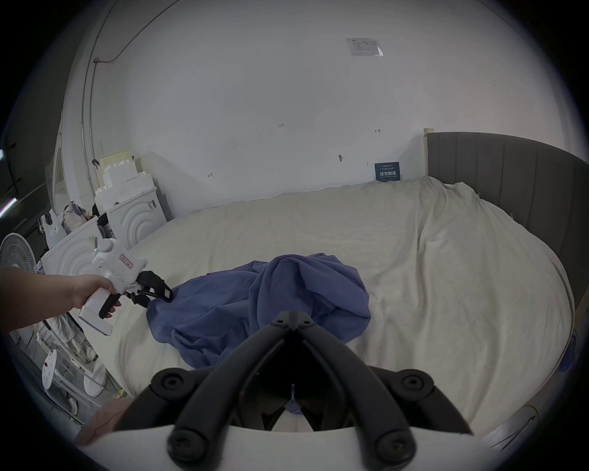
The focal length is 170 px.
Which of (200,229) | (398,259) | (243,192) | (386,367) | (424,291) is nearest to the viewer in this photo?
(386,367)

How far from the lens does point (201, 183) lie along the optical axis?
1.277 m

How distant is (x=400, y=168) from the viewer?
0.978 meters

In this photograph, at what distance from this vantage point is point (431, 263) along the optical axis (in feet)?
0.954

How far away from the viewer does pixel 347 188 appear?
949 millimetres

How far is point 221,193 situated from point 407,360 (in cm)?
143.8

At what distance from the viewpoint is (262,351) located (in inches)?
2.51

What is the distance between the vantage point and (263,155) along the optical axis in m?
1.103

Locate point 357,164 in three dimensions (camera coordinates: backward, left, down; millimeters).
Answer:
(-1032, -408, -464)

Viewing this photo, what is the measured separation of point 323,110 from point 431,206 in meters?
0.859

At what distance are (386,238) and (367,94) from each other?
100.0 centimetres

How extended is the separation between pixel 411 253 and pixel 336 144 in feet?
2.992

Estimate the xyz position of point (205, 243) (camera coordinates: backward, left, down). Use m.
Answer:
(-0.635, 0.353, 0.030)

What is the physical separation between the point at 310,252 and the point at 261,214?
44.6cm

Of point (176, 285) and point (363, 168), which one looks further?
point (363, 168)

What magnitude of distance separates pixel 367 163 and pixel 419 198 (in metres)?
0.551

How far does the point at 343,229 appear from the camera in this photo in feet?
1.666

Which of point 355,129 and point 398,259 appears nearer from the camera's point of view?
point 398,259

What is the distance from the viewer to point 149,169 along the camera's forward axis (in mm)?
1282

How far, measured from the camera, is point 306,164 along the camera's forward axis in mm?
1088

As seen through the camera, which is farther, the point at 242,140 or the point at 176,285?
the point at 242,140

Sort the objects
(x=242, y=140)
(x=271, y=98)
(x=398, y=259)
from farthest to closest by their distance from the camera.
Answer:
(x=242, y=140)
(x=271, y=98)
(x=398, y=259)

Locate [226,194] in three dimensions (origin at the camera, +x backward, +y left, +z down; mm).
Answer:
(-1286, 538, -324)
